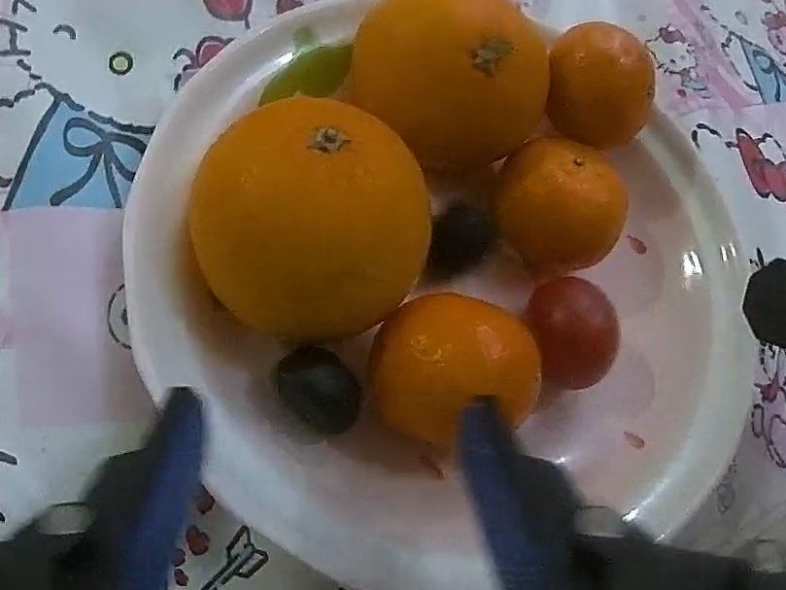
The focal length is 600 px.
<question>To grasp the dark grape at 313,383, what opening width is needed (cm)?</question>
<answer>2.5 centimetres.</answer>
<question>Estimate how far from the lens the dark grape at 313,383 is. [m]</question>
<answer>0.145 metres.</answer>
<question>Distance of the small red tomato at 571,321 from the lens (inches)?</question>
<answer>6.1 inches.</answer>
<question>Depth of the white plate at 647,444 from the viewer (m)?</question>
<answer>0.156 metres.</answer>
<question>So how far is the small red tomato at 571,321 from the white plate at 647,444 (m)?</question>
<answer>0.049 metres.</answer>
